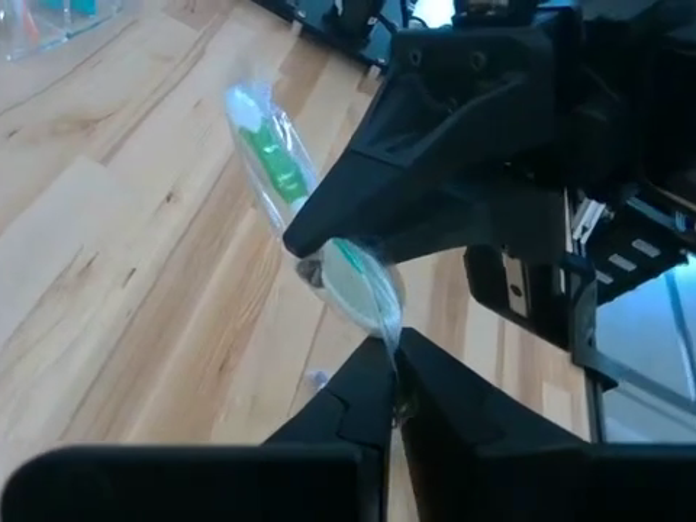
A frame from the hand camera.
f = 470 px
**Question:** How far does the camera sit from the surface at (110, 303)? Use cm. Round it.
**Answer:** 31

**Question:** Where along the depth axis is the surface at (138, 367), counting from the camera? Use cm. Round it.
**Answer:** 30

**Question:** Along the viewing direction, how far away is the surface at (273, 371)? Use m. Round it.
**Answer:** 0.33

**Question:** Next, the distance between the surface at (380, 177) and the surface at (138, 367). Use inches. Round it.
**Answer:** 9

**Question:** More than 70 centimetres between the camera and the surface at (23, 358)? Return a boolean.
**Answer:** False

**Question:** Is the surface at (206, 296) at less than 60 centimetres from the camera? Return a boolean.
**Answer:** True

